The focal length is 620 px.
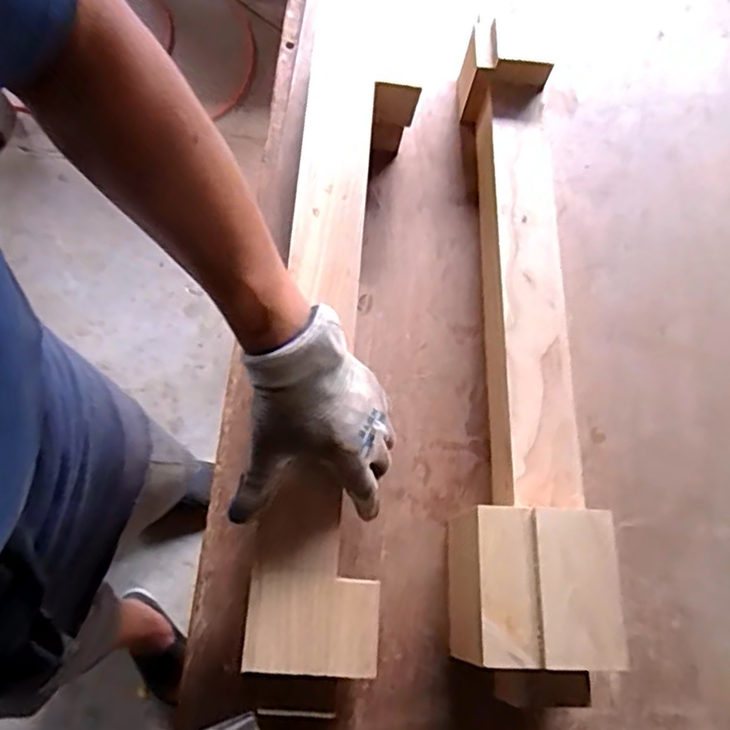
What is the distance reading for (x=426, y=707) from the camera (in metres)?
0.541

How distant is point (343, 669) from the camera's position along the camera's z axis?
18.55 inches

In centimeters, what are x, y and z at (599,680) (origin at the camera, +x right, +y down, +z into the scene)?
(20.9, 28.2, 55.6)

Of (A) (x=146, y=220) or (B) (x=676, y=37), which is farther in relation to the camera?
(B) (x=676, y=37)

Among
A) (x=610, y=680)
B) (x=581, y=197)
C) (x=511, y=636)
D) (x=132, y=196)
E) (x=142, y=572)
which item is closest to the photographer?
(x=132, y=196)

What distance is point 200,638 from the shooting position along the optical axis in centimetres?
54.3

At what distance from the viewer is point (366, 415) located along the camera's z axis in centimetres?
48.5

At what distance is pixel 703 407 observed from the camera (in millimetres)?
646

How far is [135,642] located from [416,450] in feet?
2.509

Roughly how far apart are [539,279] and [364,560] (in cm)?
32.4

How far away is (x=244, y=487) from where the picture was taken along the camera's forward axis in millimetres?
480

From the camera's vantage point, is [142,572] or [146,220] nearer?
[146,220]

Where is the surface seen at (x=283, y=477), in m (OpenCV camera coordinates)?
(-0.065, 0.089, 0.491)

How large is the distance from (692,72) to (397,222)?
47.7cm

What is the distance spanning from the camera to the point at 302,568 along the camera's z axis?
0.485m

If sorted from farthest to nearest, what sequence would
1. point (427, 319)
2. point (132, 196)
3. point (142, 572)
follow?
point (142, 572), point (427, 319), point (132, 196)

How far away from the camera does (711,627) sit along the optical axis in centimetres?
57.8

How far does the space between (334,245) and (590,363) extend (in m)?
0.305

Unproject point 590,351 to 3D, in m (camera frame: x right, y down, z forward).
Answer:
(0.245, -0.015, 0.675)

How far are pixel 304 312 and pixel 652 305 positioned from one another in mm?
440

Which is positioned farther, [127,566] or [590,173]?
[127,566]

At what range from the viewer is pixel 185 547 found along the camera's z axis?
1.276 metres

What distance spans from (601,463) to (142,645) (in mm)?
874
